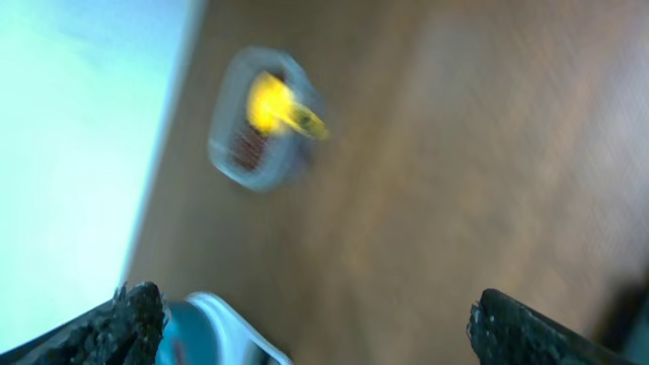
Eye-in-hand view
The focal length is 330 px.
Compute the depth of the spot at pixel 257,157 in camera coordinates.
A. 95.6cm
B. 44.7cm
B
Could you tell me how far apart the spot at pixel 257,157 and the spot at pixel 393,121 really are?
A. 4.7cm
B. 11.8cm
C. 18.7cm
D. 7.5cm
C
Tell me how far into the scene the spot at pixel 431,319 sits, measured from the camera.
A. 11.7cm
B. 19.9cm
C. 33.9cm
C
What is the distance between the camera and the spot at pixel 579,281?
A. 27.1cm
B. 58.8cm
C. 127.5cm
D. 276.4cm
A
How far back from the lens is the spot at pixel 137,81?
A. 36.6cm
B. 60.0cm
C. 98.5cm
B
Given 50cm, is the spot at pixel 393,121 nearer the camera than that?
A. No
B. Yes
B
